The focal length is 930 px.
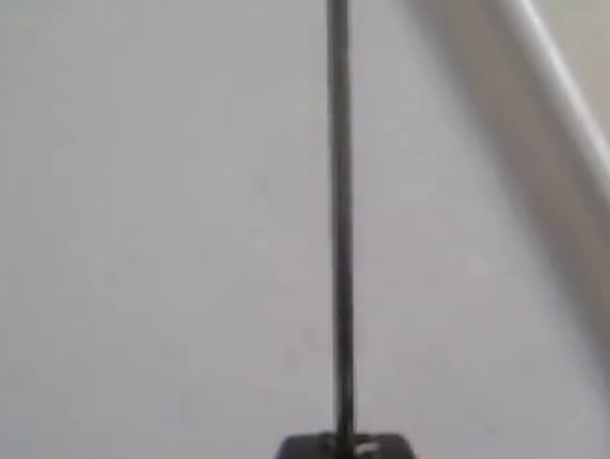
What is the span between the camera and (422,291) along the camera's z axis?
0.615 feet

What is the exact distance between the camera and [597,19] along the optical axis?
0.202 meters

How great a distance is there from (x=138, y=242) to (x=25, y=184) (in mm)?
23

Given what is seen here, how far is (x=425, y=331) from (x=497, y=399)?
0.067 ft

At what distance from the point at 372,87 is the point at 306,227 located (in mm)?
32

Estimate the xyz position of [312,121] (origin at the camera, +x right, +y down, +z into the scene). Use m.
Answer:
(0.002, -0.022, 0.188)

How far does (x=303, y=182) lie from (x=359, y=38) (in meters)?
0.032

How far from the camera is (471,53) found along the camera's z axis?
7.69 inches

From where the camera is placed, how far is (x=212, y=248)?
0.181m

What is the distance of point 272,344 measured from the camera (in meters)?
0.181

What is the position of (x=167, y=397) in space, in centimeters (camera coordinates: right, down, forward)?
(-2.6, 3.2, 17.6)

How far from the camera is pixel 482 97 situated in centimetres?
19.5

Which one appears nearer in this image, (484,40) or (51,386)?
(51,386)

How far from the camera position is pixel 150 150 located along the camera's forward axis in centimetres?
18.1

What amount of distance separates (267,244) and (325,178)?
18 millimetres

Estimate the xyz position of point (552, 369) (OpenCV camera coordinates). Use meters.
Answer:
(0.051, 0.029, 0.190)

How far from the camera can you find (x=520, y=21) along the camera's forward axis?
0.197 meters

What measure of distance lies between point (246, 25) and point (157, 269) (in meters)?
0.052

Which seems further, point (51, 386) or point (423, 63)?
point (423, 63)

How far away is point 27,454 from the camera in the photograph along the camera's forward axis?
0.171m
